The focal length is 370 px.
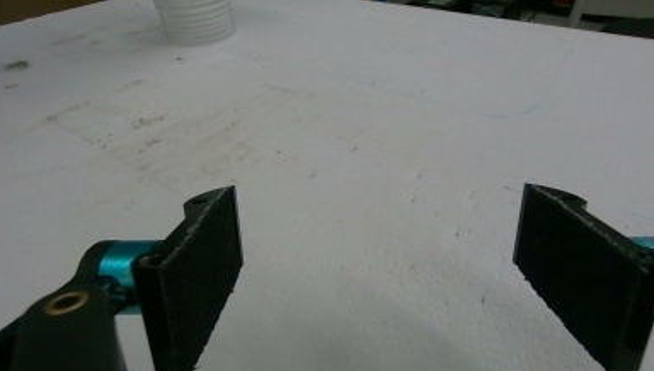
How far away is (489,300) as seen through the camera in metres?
0.136

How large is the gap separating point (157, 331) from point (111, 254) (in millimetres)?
20

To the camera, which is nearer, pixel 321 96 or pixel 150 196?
pixel 150 196

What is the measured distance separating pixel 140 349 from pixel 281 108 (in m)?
0.175

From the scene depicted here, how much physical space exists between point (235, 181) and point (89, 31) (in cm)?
36.8

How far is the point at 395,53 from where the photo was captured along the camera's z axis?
0.323m

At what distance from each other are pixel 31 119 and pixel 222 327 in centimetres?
24.3

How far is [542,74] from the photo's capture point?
0.276 metres

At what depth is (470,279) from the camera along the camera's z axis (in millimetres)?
143

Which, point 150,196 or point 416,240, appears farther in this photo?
point 150,196

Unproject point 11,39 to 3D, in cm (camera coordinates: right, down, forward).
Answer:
(-35.2, -16.3, 42.5)

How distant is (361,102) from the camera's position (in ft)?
0.849

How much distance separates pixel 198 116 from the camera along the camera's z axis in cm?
25.9

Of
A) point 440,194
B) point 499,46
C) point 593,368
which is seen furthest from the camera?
point 499,46

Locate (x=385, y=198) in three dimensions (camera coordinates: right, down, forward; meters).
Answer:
(0.029, 0.006, 0.182)

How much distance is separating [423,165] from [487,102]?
8.7cm

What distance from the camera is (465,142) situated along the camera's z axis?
21.5 centimetres

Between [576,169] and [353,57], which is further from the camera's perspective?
[353,57]

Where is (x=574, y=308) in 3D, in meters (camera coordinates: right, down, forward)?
(0.052, 0.026, 0.076)

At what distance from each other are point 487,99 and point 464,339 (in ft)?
0.592

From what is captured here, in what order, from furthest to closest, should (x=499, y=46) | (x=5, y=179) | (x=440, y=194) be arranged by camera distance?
1. (x=499, y=46)
2. (x=5, y=179)
3. (x=440, y=194)

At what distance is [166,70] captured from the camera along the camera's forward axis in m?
0.327

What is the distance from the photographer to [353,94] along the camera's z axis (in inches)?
10.58
